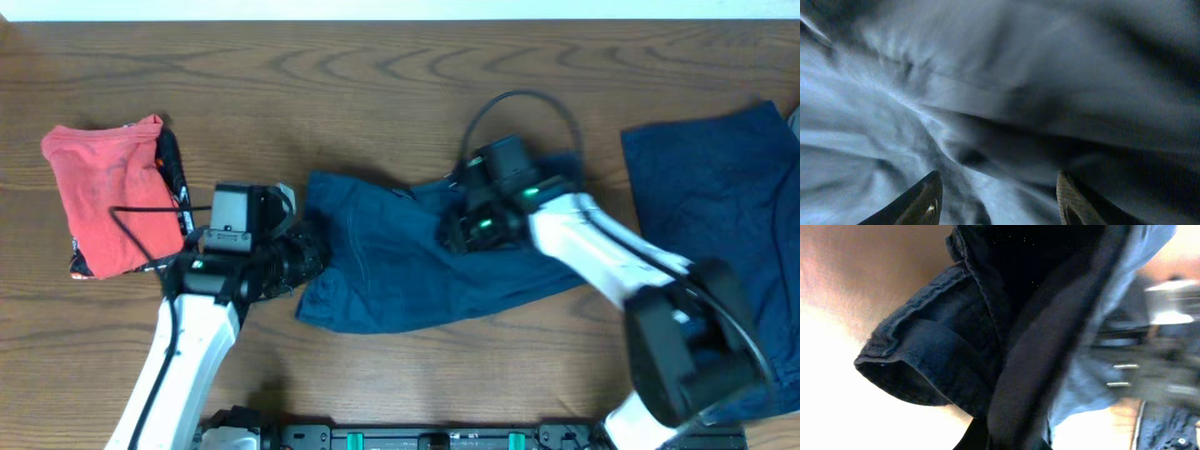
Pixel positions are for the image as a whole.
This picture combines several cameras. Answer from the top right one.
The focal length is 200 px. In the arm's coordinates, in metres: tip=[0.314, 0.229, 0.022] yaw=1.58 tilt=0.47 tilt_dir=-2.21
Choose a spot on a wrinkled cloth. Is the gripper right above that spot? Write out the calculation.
Wrinkled cloth: pixel (987, 93)
Where the gripper would land: (1018, 161)
Gap right in the image ~ -0.021 m
Gap up in the image ~ 0.040 m
Image right, in the arm's axes = (cos(yaw), sin(yaw)) = (cos(1.58), sin(1.58)) = (-0.009, 1.000)
Image up, in the arm's axes = (-sin(yaw), cos(yaw)) = (-1.000, -0.009)
Move = gap right * image right + gap up * image up = -0.021 * (-0.009, 1.000) + 0.040 * (-1.000, -0.009) = (-0.040, -0.021) m
Target = tip + move = (0.314, 0.229) + (-0.040, -0.021) = (0.274, 0.208) m
Distance to move = sqrt((-0.040)**2 + (-0.021)**2) = 0.045 m
Lined up (within 0.02 m)? 0.045 >= 0.02, so no
